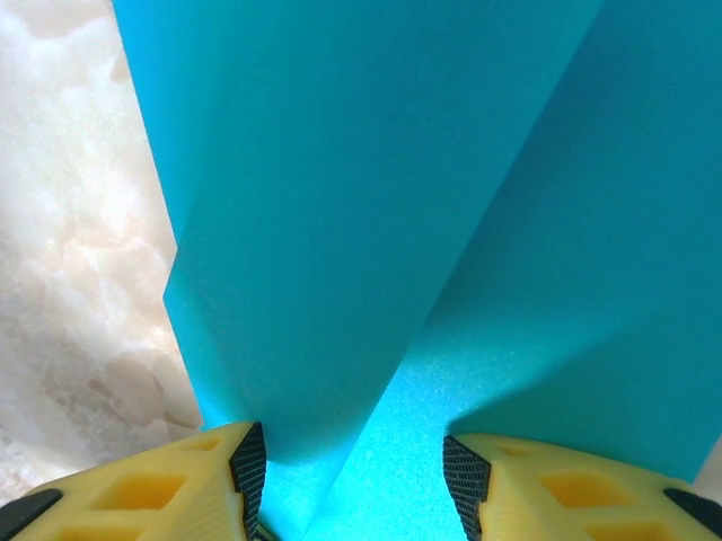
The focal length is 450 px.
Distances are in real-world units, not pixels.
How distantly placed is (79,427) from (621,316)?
0.625ft

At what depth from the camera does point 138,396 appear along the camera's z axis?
0.451 feet

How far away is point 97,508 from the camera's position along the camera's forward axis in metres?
0.06

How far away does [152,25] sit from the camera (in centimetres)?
7.2

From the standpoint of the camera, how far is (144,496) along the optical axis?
0.07 metres

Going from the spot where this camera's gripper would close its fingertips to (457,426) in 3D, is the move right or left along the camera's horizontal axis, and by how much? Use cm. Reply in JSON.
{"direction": "right", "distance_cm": 1.8}

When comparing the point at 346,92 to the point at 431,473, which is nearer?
the point at 346,92

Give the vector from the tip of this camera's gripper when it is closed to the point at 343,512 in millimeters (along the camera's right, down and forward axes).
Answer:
(-5, 25, 18)

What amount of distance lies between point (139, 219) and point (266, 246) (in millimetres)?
36

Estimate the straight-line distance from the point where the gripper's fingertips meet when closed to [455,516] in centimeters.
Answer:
2.8

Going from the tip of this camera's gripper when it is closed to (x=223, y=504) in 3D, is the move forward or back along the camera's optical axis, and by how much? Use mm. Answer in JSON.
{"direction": "back", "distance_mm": 23}

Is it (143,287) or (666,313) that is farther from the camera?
(143,287)

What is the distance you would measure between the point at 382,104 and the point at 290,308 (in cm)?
4.2

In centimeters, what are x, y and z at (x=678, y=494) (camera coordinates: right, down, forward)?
(4.4, 3.1, 6.1)

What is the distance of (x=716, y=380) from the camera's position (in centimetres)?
6.1

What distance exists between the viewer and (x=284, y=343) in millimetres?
91

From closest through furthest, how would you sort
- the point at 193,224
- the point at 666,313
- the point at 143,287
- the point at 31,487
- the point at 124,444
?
1. the point at 666,313
2. the point at 193,224
3. the point at 143,287
4. the point at 124,444
5. the point at 31,487

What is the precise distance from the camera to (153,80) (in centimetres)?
7.7

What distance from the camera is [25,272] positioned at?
131 millimetres

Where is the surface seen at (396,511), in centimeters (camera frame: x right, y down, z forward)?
(0.8, 5.6, 10.4)

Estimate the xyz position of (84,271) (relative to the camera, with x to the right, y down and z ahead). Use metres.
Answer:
(-0.073, -0.001, 0.117)

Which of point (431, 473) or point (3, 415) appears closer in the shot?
point (431, 473)

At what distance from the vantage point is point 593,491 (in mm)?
69

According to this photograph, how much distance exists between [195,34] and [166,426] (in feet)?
0.38

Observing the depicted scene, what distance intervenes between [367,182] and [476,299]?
1.00 inches

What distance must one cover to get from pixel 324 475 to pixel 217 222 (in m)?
0.07

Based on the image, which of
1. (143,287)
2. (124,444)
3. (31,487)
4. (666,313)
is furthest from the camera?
(31,487)
